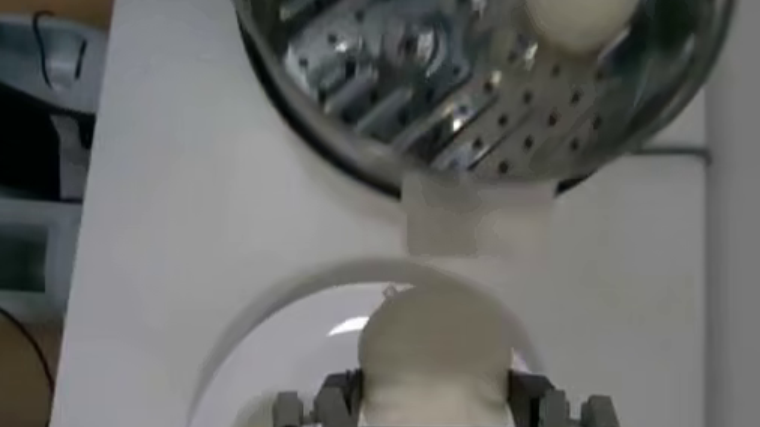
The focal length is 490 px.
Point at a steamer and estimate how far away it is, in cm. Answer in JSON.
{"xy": [436, 90], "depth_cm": 32.6}
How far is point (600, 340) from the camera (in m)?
0.480
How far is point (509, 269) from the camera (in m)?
0.475
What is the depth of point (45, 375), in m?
1.033
